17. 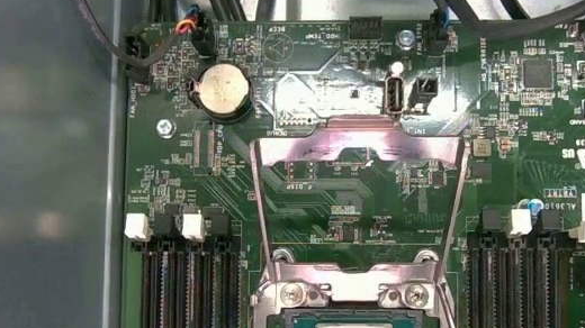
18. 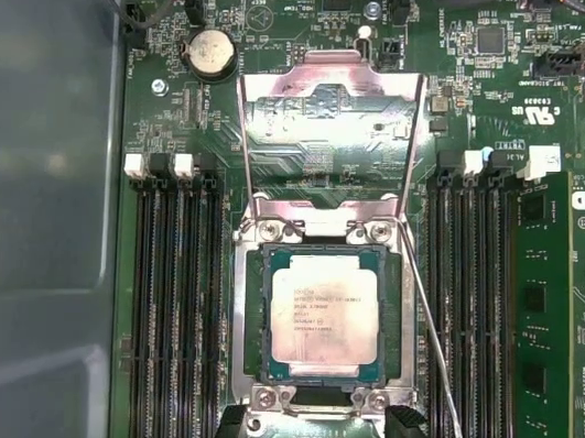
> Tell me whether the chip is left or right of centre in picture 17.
Right.
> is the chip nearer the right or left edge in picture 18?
Right.
